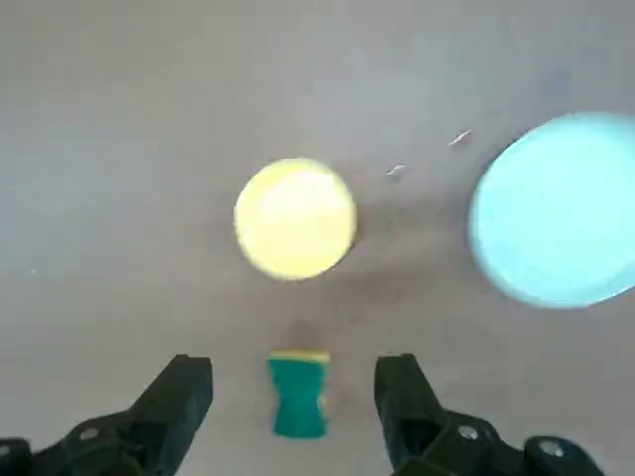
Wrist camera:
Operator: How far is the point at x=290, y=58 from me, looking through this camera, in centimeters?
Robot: 39.7 centimeters.
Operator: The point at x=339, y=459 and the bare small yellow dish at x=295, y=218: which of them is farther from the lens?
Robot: That would be the point at x=339, y=459.
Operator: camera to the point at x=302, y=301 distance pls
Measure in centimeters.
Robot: That's 45.0 centimeters.
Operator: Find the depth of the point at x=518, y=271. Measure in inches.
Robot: The depth is 15.7 inches.
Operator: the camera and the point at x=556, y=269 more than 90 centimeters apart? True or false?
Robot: False.
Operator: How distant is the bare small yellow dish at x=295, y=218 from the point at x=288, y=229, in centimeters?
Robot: Roughly 1.5 centimeters.
